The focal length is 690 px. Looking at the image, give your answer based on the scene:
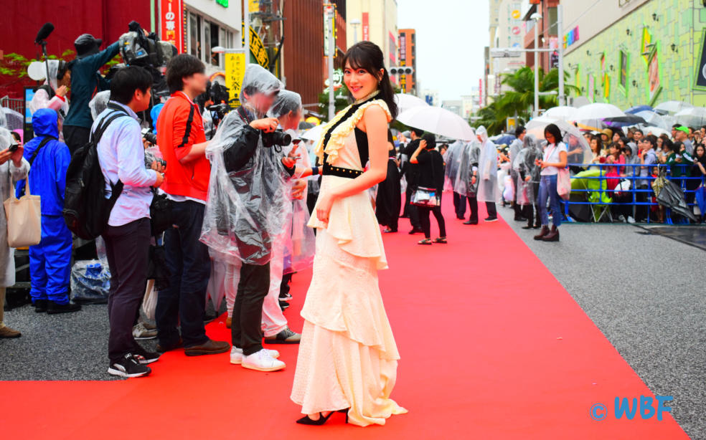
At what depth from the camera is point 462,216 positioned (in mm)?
16141

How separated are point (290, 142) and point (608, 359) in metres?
2.64

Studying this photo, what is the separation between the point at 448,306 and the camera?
6.70 metres

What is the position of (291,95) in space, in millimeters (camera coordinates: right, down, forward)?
(-454, -921, 5094)

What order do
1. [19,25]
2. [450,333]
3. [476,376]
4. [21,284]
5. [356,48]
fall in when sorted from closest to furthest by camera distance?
[356,48]
[476,376]
[450,333]
[21,284]
[19,25]

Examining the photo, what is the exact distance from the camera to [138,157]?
4.36 meters

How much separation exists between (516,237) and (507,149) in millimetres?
12773

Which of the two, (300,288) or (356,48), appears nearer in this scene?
(356,48)

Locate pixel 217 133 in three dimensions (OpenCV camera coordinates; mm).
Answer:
(-915, -582, 4633)

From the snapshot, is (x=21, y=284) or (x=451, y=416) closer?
(x=451, y=416)

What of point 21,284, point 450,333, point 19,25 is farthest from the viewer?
point 19,25

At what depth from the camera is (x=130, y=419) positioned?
3691 mm

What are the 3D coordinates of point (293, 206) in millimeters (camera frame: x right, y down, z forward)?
(-486, -114, 5586)

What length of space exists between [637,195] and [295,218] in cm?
1114

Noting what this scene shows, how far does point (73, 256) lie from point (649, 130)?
1678 cm

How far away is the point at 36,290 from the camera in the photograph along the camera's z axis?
20.8 ft

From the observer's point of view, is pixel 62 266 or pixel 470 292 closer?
pixel 62 266

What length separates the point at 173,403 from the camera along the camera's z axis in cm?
396

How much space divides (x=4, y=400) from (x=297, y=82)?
57.7 metres

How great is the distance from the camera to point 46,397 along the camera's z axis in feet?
13.4

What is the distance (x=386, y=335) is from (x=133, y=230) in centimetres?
186

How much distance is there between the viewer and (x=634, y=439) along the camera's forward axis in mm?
3385

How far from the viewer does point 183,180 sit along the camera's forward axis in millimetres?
4797
